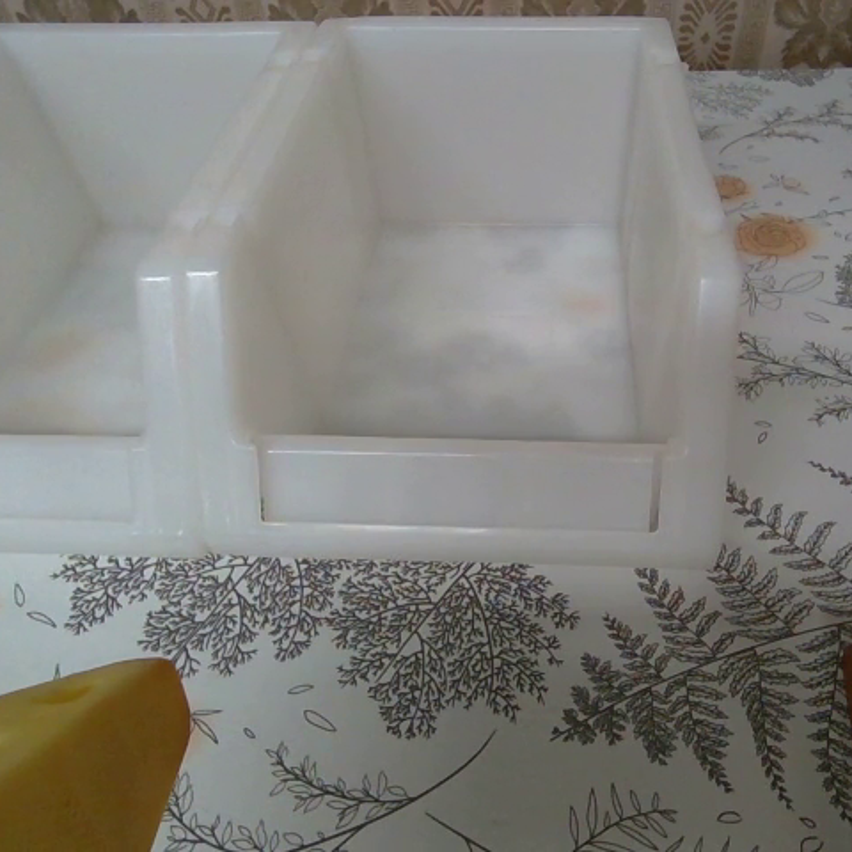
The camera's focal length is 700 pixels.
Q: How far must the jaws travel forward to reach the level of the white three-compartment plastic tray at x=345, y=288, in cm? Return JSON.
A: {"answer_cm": 17.1}
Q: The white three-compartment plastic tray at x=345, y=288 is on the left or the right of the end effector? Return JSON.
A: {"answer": "left"}
